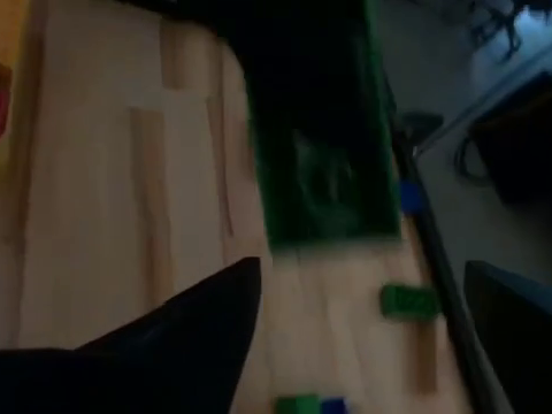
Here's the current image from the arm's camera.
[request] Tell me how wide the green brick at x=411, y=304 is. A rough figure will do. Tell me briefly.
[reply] It measures about 0.03 metres.
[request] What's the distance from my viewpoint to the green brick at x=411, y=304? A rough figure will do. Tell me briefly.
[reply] About 0.39 metres from the camera.
